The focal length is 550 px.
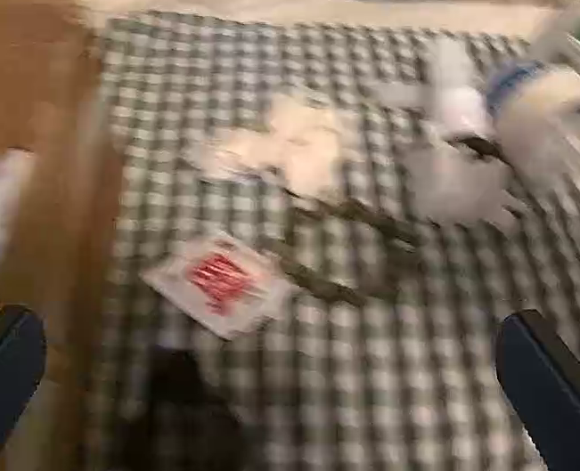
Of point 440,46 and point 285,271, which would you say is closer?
point 285,271

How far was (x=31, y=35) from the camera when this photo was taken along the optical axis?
0.237 metres

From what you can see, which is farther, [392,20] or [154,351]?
[392,20]

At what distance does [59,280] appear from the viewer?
0.636ft

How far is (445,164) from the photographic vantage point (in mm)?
313

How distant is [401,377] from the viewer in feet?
0.907

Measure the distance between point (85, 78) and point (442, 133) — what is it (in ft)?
0.754

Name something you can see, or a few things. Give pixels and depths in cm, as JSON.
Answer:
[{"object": "red-printed sachet", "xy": [224, 281], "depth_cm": 29.8}]

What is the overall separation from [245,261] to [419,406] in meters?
0.127

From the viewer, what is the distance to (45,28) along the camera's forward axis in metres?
0.233

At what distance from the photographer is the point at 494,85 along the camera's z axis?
13.94 inches

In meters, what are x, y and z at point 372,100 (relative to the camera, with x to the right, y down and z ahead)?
(0.063, -0.101, 0.401)

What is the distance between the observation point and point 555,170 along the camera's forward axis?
345 mm

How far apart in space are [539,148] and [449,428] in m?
0.187

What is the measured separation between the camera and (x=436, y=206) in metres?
0.321

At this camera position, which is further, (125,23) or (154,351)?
(125,23)

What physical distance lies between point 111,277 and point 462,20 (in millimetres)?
386

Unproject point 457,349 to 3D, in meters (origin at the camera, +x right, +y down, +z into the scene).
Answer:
(0.090, 0.064, 0.285)
